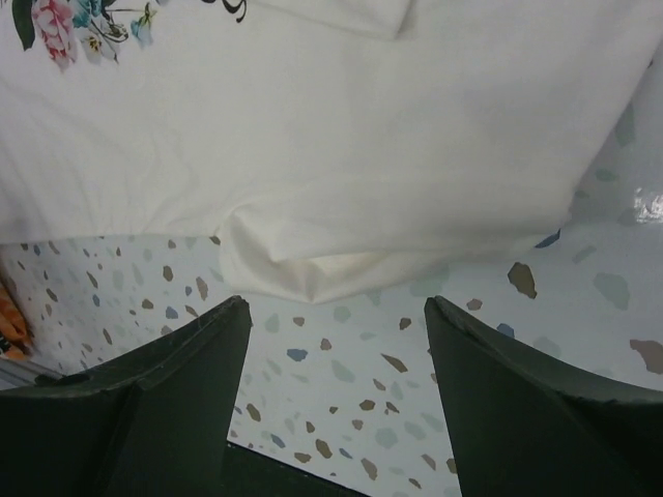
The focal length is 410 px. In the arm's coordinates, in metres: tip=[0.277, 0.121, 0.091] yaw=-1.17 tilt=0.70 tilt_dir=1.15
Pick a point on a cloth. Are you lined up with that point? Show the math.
Cloth: at (359, 144)
Spot straight below the gripper: (412, 240)
Error right in the image ≈ -0.030 m
Error up in the image ≈ 0.047 m
Image right, in the arm's axes = (cos(yaw), sin(yaw)) = (cos(-1.17), sin(-1.17)) = (0.390, -0.921)
Image up, in the arm's axes = (-sin(yaw), cos(yaw)) = (0.921, 0.390)
Move = error right * image right + error up * image up = -0.030 * (0.390, -0.921) + 0.047 * (0.921, 0.390) = (0.032, 0.046) m
Target = tip + move = (0.277, 0.121) + (0.032, 0.046) = (0.309, 0.167) m
Distance to move = sqrt(0.032^2 + 0.046^2) = 0.056 m
Lined up (within 0.02 m)? 0.056 >= 0.02, so no
